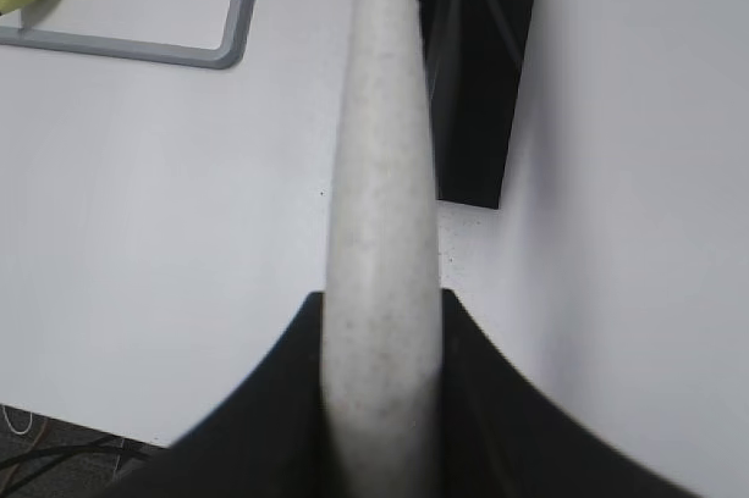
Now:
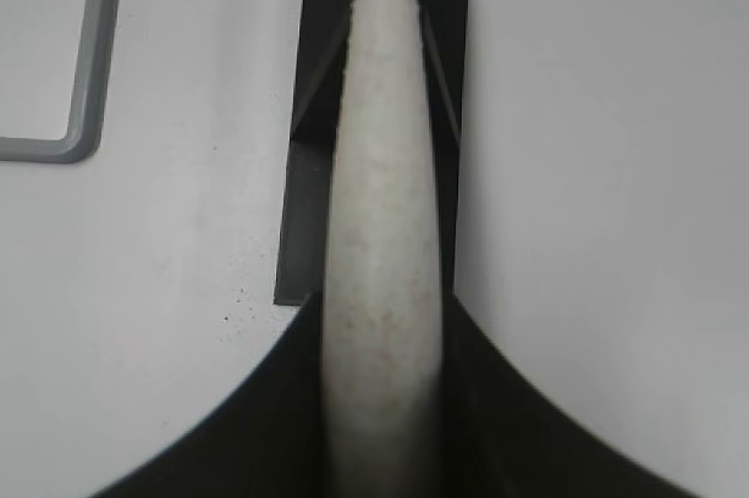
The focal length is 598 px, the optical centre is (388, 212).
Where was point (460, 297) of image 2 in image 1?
[510, 191]
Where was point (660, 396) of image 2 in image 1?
[682, 290]
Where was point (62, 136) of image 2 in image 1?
[217, 46]
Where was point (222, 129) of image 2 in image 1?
[333, 47]
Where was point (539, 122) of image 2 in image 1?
[598, 49]
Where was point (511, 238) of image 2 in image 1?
[561, 146]
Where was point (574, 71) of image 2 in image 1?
[636, 5]
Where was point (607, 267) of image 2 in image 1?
[646, 177]
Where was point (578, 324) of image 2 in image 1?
[613, 222]
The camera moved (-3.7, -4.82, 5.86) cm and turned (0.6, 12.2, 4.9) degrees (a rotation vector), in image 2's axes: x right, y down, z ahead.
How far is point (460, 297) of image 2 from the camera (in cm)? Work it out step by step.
In image 1: (510, 191)
Lens distortion: small
With the camera's turn undone = (510, 191) rotated by (-0.6, -12.2, -4.9) degrees = (379, 193)
Shift in y = 193 − 297 = -104 px
Pixels from centre = 193 − 212 = -19 px
Depth = (focal length × move down − pixels from centre × move ahead) / shift = (598 × (-4.82) − (-19) × 5.86) / (-104) = (-2882.36 − (-111.34)) / (-104) = -2771.02 / (-104) = 26.6 cm
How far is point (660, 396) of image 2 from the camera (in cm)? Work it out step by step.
In image 1: (682, 290)
Lens distortion: small
With the camera's turn undone = (682, 290) rotated by (-0.6, -12.2, -4.9) degrees = (543, 272)
Shift in y = 272 − 396 = -124 px
Pixels from centre = 272 − 212 = 60 px
Depth = (focal length × move down − pixels from centre × move ahead) / shift = (598 × (-4.82) − 60 × 5.86) / (-124) = (-2882.36 − 351.6) / (-124) = -3233.96 / (-124) = 26.1 cm
